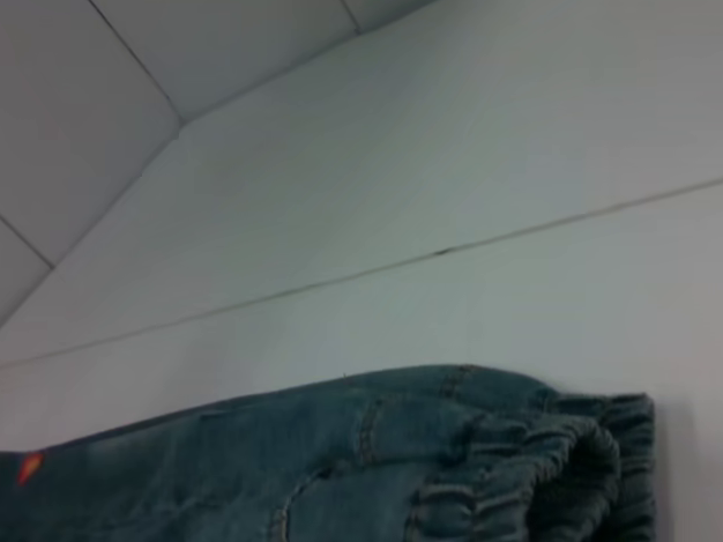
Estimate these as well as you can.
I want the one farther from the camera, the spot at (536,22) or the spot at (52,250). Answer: spot at (52,250)
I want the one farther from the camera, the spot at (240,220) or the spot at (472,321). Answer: spot at (240,220)
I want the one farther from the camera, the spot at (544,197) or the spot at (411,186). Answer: spot at (411,186)
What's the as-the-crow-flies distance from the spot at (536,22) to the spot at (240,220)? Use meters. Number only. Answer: 0.354
